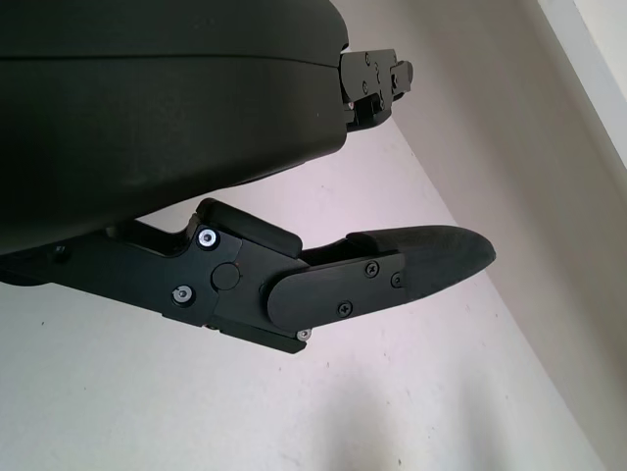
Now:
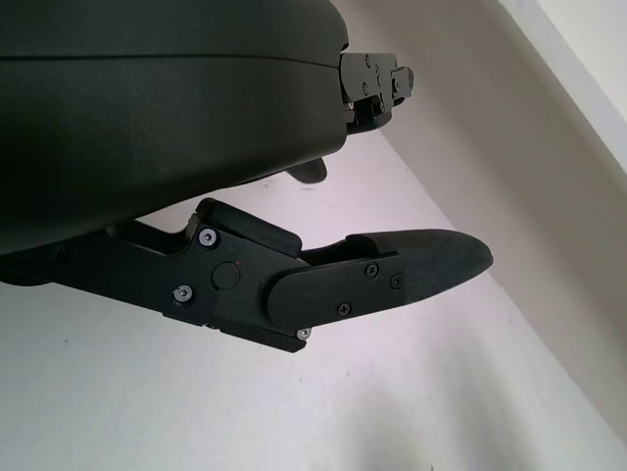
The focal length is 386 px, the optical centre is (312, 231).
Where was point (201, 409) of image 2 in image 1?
[175, 397]
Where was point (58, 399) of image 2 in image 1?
[28, 383]
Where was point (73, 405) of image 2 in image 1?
[44, 389]
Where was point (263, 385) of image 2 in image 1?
[240, 374]
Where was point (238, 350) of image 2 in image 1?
[219, 338]
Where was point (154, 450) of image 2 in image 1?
[124, 437]
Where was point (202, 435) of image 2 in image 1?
[174, 423]
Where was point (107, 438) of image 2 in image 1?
[77, 423]
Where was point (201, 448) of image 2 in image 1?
[172, 437]
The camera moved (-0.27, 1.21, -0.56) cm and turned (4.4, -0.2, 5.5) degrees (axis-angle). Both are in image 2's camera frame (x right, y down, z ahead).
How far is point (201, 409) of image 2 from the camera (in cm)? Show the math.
In image 1: (175, 397)
Lens distortion: small
With the camera's turn undone = (175, 397) rotated by (-4.4, 0.2, -5.5) degrees = (190, 446)
Shift in y = 446 - 409 = 37 px
Pixels from centre = 446 - 231 = 215 px
Depth = (focal length * move down - pixels from centre * move ahead) / shift = (386 * 1.21 - 215 * (-0.56)) / 37 = (467.06 - (-120.4)) / 37 = 587.46 / 37 = 15.9 cm
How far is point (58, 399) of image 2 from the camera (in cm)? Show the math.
In image 1: (28, 383)
Lens distortion: small
With the camera's turn undone = (28, 383) rotated by (-4.4, 0.2, -5.5) degrees = (37, 446)
Shift in y = 446 - 399 = 47 px
Pixels from centre = 446 - 231 = 215 px
Depth = (focal length * move down - pixels from centre * move ahead) / shift = (386 * 1.21 - 215 * (-0.56)) / 47 = (467.06 - (-120.4)) / 47 = 587.46 / 47 = 12.5 cm
